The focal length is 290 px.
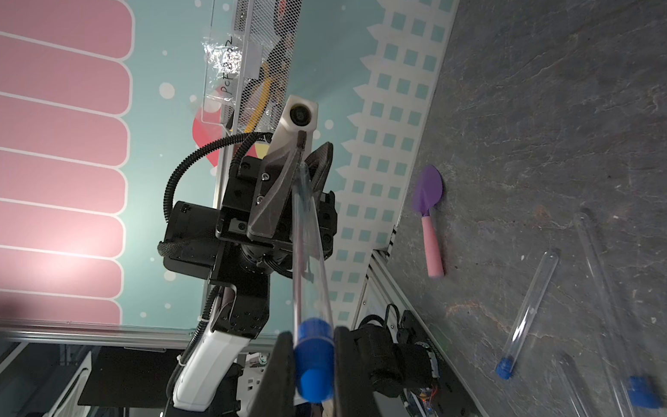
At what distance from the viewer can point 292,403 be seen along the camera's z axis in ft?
0.26

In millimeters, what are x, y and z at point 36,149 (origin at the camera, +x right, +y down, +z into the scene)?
(-620, -113, 550)

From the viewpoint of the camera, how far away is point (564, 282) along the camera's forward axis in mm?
345

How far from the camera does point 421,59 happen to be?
671mm

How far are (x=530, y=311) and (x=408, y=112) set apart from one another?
0.47 meters

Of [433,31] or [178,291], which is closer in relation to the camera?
[433,31]

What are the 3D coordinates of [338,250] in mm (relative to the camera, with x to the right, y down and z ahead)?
(11, 103, 789)

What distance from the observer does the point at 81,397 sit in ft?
2.30

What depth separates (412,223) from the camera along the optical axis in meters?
0.65

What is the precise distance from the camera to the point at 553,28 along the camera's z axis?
1.259ft

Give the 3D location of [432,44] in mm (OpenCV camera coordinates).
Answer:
(226, -356, 666)

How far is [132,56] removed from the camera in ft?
1.76

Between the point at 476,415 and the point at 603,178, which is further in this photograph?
the point at 476,415

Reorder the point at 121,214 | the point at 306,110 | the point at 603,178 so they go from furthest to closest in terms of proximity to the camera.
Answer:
the point at 121,214 > the point at 603,178 > the point at 306,110

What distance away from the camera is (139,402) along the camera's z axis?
74.7 cm

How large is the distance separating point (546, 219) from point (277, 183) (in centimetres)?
33.8

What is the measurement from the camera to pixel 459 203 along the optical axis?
0.51 m

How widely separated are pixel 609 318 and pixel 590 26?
0.30 meters

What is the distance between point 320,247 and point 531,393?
1.236 ft

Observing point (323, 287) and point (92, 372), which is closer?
point (323, 287)

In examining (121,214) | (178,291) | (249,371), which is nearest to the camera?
(249,371)

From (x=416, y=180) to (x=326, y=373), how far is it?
1.983ft

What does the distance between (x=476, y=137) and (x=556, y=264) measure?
0.721 feet
